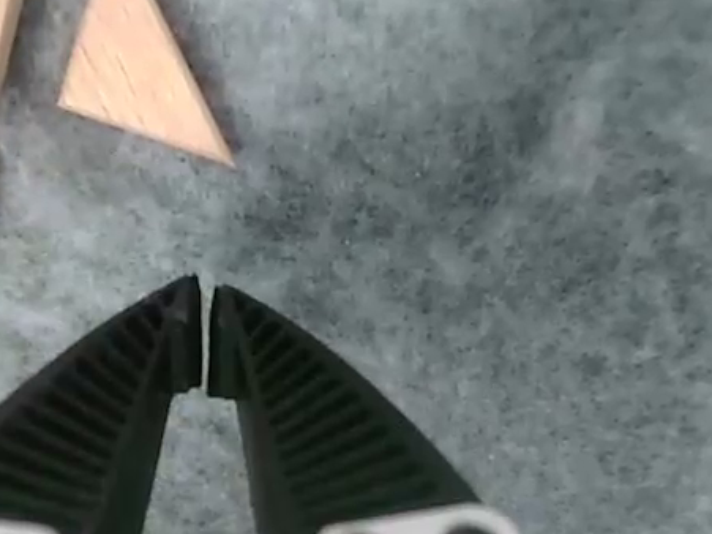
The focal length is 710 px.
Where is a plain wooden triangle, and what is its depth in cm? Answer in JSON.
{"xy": [134, 60], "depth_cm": 13.0}
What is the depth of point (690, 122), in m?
0.140
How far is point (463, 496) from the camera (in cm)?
8.2
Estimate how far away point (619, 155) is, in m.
0.141
